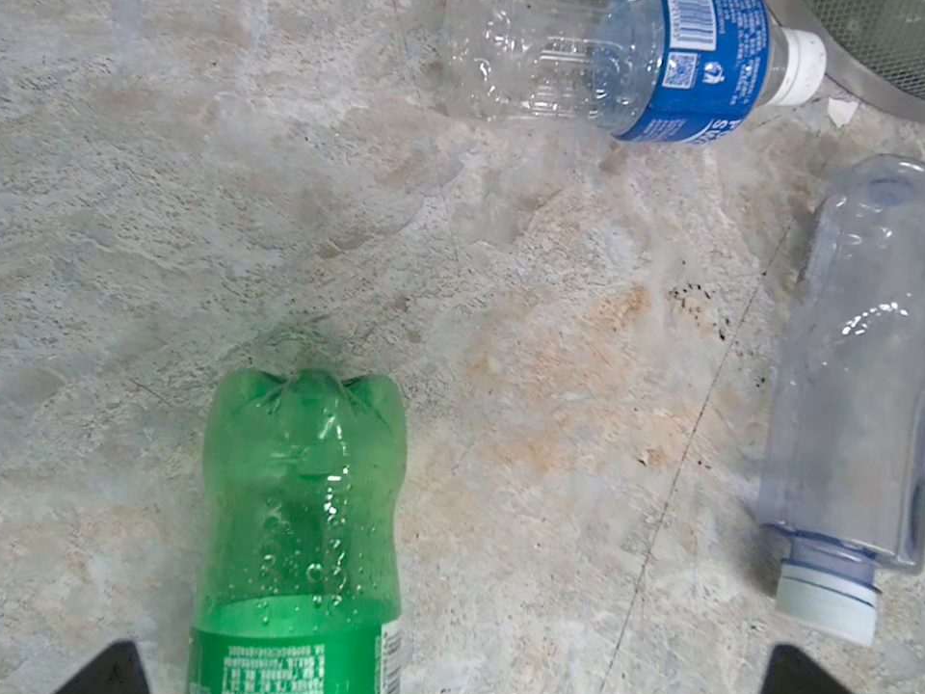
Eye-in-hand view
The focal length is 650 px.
Input: If the blue-labelled bottle at x=623, y=45 were pushed directly away from the green bottle at x=296, y=556, would it move to the left or right in the image?
Output: Right
Input: Suppose you tipped the photo onto its side so its top edge faced right. Which of the blue-labelled bottle at x=623, y=45 or the green bottle at x=296, y=556 would sit nearer the left edge?
Output: The green bottle
Input: Which way, right or left in the image, would the blue-labelled bottle at x=623, y=45 be shoved if the green bottle at x=296, y=556 were pushed straight into it?
Output: Right
